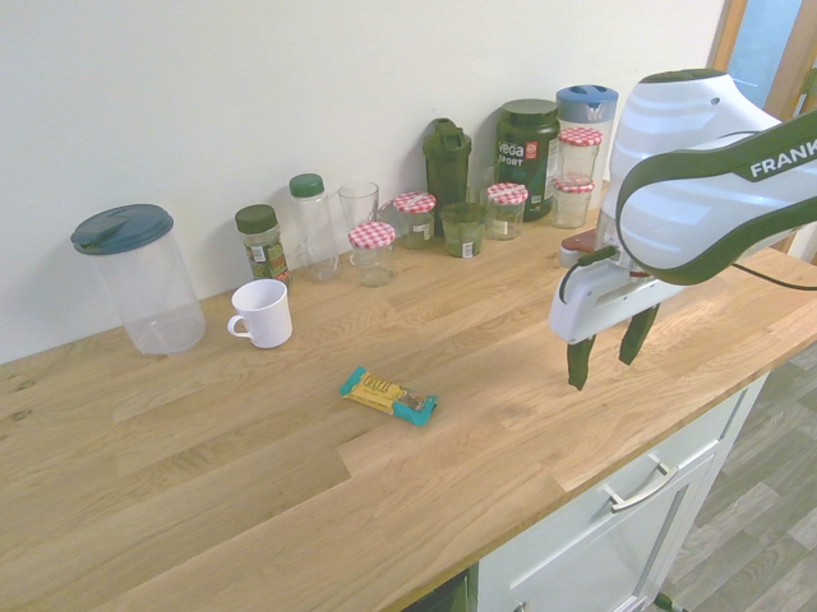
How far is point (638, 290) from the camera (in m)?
0.540
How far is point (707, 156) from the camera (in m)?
0.332
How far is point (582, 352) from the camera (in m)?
0.563
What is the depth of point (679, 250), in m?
0.354
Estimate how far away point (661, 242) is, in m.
0.361
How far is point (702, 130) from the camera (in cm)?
41.7
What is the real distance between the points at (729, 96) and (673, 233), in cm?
14.7
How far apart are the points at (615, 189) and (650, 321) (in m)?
0.201
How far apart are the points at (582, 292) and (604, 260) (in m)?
0.046
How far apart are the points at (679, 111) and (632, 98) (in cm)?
4.6
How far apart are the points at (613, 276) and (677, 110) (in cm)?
15.9
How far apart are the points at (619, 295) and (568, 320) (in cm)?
6.9
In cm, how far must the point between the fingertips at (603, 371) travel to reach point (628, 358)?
4.0
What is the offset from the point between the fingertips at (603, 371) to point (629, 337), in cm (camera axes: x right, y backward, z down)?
3.2, 0.3, -4.3
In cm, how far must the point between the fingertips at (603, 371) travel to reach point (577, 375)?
5.5
